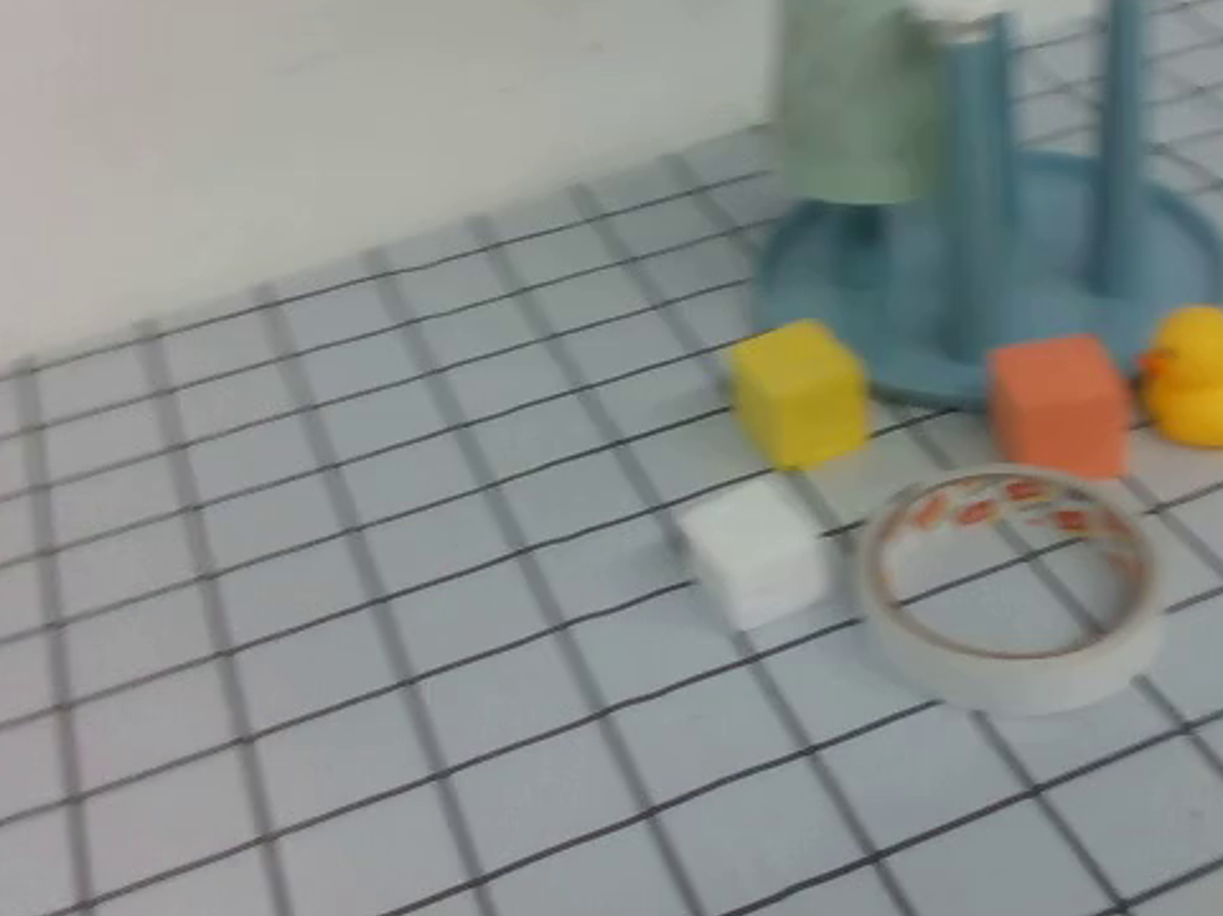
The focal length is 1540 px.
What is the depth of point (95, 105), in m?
0.55
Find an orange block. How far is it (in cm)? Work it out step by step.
Position in the image: (1056, 388)
Endpoints: (992, 407), (1127, 407)
Apparent size = 1127 − 992 = 135 px
Real size ≈ 4.1 cm
Distance = focal length × real size / apparent size = 1540 × 4.1 / 135 = 46.8 cm
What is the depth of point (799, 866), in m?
0.37
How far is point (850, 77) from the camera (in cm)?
48.9
